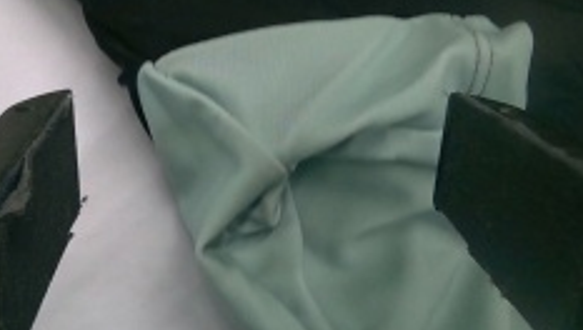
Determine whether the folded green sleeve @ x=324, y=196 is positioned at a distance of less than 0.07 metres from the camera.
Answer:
no
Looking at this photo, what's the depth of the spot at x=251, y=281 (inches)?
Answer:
5.0 inches
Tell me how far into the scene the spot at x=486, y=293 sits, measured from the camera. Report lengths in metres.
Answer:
0.156 metres
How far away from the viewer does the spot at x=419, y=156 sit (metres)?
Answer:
0.137 metres
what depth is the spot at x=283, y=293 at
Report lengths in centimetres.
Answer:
13.1 centimetres
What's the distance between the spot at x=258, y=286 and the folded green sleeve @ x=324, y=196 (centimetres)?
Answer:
3.2 centimetres
